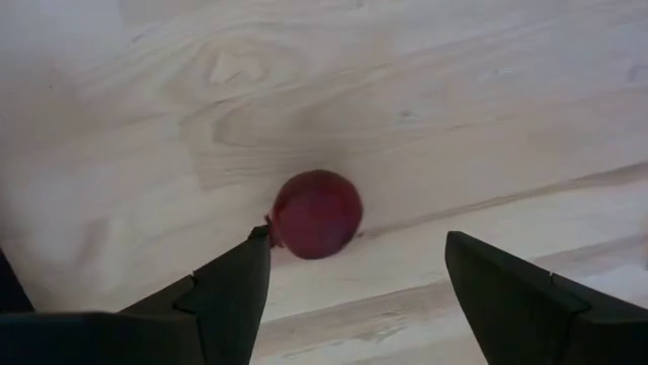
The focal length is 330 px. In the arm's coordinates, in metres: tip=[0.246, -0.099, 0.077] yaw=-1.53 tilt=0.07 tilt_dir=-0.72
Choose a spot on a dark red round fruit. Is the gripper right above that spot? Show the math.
Dark red round fruit: at (315, 212)
Spot straight below the gripper: (342, 191)
Gap right in the image ≈ -0.013 m
Gap up in the image ≈ -0.006 m
Image right, in the arm's axes = (cos(yaw), sin(yaw)) = (cos(-1.53), sin(-1.53)) = (0.041, -0.999)
Image up, in the arm's axes = (-sin(yaw), cos(yaw)) = (0.999, 0.041)
Move = gap right × image right + gap up × image up = -0.013 × (0.041, -0.999) + (-0.006) × (0.999, 0.041) = (-0.007, 0.013) m
Target = tip + move = (0.246, -0.099) + (-0.007, 0.013) = (0.239, -0.086) m
Length of the move = √((-0.007)² + 0.013²) = 0.015 m
Lined up (within 0.02 m)? 0.015 < 0.02, so yes
